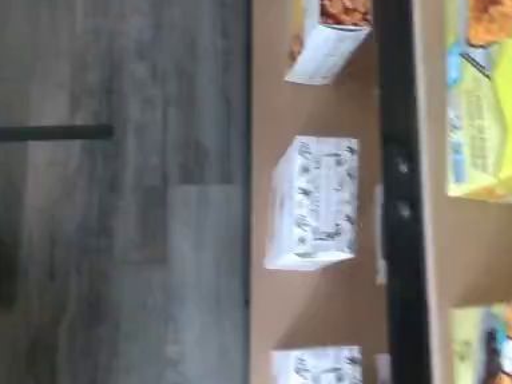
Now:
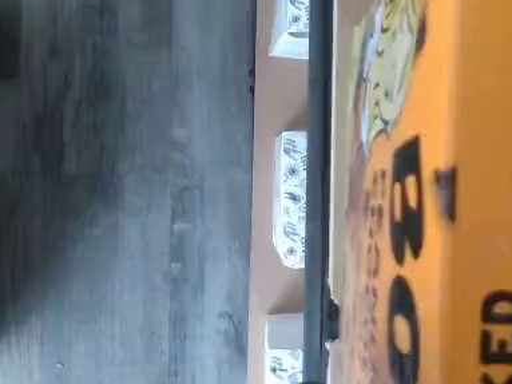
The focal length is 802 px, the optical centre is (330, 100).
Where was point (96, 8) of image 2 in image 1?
[94, 229]
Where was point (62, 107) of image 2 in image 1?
[57, 331]
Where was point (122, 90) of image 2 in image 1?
[117, 309]
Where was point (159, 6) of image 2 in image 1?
[155, 224]
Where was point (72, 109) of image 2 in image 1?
[68, 331]
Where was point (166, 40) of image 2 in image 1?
[161, 257]
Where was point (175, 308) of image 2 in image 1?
out of view
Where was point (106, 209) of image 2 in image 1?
out of view
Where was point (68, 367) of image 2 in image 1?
out of view
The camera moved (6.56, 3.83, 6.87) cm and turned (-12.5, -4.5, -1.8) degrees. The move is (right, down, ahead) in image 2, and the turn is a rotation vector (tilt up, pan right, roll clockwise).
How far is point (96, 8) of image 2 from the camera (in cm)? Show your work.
Same point in image 1: (94, 229)
Lens distortion: small
Without the rotation = (94, 229) rotated by (12.5, 4.5, 1.8) degrees = (162, 46)
Disparity in x = 162 - 96 = 66 px
Pixels from centre = 162 - 330 = -168 px
Depth = (focal length × move right - pixels from centre × move ahead) / disparity = (802 × 6.56 - (-168) × 6.87) / 66 = (5261.12 - (-1154.16)) / 66 = 6415.28 / 66 = 97.2 cm
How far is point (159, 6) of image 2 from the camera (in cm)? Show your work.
Same point in image 1: (155, 224)
Lens distortion: small
Without the rotation = (155, 224) rotated by (12.5, 4.5, 1.8) degrees = (221, 43)
Disparity in x = 221 - 159 = 62 px
Pixels from centre = 221 - 330 = -109 px
Depth = (focal length × move right - pixels from centre × move ahead) / disparity = (802 × 6.56 - (-109) × 6.87) / 62 = (5261.12 - (-748.83)) / 62 = 6009.95 / 62 = 96.9 cm
